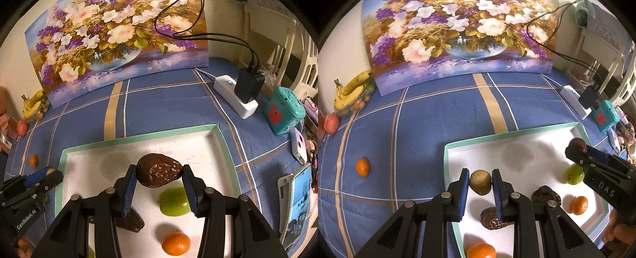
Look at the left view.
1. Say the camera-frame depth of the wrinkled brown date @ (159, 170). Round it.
4 inches
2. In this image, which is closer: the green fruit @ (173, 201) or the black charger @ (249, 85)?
the green fruit
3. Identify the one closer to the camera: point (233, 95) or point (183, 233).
point (183, 233)
